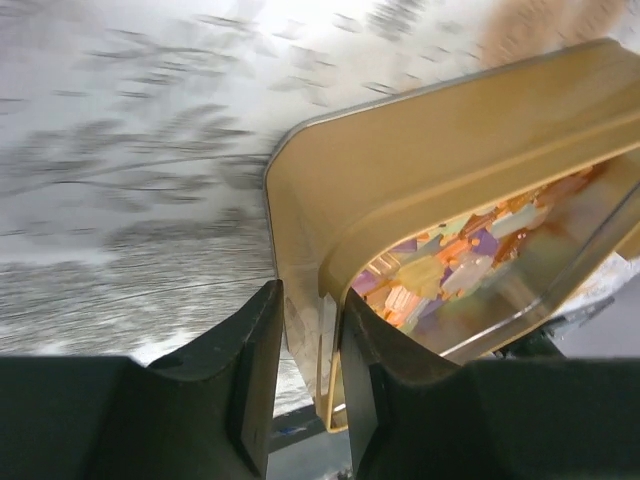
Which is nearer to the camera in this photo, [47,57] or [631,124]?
[47,57]

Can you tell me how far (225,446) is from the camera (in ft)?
0.206

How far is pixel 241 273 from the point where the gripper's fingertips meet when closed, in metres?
0.042

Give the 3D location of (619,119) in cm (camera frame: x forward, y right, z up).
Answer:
(12.7, 10.1, 4.1)

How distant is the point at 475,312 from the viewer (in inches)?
11.09

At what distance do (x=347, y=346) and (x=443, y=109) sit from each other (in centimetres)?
8.5

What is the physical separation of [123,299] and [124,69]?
94 mm

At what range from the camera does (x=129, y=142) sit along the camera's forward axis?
11.1 cm

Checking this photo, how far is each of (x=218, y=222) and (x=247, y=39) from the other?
0.067m

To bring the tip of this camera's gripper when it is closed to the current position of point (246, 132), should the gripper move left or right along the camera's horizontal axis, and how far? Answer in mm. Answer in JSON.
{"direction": "left", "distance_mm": 20}

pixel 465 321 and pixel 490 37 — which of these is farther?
pixel 465 321

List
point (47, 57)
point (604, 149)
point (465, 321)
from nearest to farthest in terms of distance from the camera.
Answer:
point (47, 57) < point (604, 149) < point (465, 321)

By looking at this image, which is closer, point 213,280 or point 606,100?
point 606,100

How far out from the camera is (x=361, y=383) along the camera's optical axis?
0.078 m

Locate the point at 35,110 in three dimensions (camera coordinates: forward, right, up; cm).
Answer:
(9.5, -6.8, 3.3)

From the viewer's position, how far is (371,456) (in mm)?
72

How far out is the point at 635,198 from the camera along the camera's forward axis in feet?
0.662

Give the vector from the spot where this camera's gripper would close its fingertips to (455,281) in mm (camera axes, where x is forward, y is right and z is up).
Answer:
(115, 98, -8)

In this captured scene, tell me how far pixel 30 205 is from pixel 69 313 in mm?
55

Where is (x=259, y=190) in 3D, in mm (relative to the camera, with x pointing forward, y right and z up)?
(146, -20, 20)

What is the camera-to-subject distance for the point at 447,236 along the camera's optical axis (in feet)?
0.716

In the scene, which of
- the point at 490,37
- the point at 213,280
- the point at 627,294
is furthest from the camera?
the point at 627,294

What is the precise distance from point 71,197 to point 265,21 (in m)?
0.075

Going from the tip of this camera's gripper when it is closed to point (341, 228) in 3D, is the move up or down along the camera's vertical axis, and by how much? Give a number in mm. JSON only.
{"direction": "up", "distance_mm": 22}

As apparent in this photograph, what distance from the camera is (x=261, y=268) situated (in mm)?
182

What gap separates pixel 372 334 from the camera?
93mm
